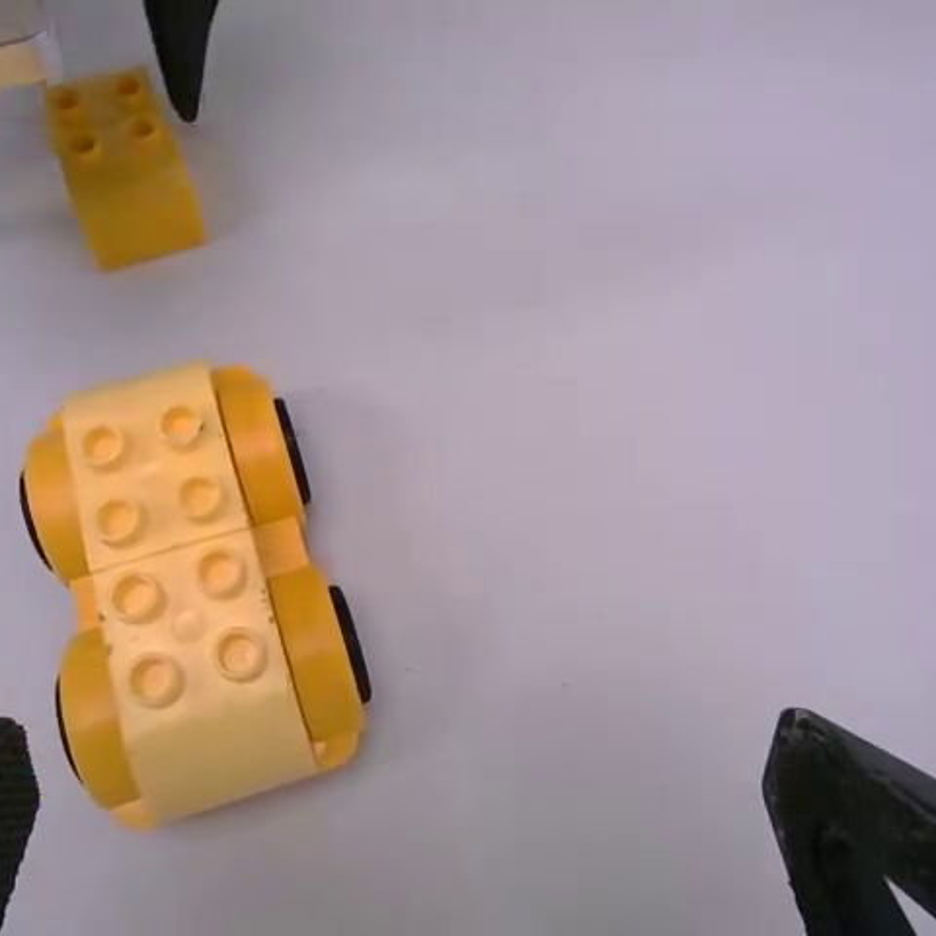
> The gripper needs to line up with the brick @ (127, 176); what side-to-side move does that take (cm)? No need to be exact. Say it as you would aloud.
Left seven centimetres
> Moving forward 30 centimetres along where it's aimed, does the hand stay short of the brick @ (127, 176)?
Nope
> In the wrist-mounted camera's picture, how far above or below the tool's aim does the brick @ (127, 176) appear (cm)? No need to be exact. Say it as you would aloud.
Up six centimetres
